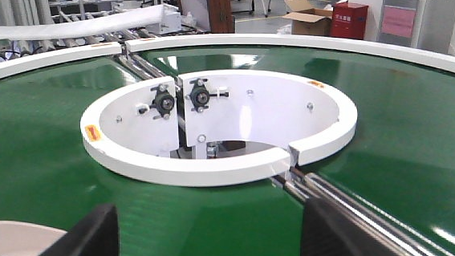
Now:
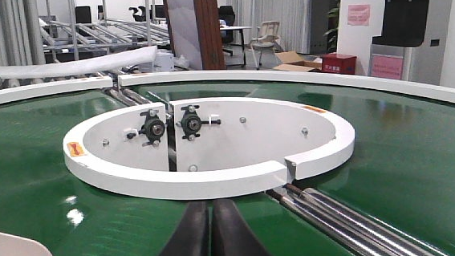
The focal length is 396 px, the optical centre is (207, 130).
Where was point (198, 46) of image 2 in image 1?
[206, 5]
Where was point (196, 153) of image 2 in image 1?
[204, 123]
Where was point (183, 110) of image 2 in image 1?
[192, 83]
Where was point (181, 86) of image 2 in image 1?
[189, 50]
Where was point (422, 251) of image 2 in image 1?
[409, 240]
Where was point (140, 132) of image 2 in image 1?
[151, 107]
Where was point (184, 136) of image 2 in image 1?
[193, 109]
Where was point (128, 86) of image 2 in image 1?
[137, 52]
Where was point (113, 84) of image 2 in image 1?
[122, 50]
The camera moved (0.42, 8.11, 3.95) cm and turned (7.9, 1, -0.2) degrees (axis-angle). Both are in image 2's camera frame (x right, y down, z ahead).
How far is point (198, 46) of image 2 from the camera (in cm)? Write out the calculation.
Match in image 1: (206, 5)
Lens distortion: small
With the camera's turn undone = (206, 5) rotated by (-7.9, -1, 0.2) degrees = (200, 63)
Shift in y = 63 − 46 = 17 px
Pixels from centre = 63 − 130 = -67 px
Depth = (focal length × move down − pixels from centre × move ahead) ÷ shift = (396 × 8.11 − (-67) × 3.95) ÷ 17 = (3211.56 − (-264.65)) ÷ 17 = 3476.21 ÷ 17 = 204.5 cm
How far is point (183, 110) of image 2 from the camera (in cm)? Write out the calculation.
Match in image 1: (192, 83)
Lens distortion: small
With the camera's turn undone = (192, 83) rotated by (-7.9, -1, 0.2) degrees = (185, 138)
Shift in y = 138 − 110 = 28 px
Pixels from centre = 138 − 130 = 8 px
Depth = (focal length × move down − pixels from centre × move ahead) ÷ shift = (396 × 8.11 − 8 × 3.95) ÷ 28 = (3211.56 − 31.6) ÷ 28 = 3179.96 ÷ 28 = 113.6 cm
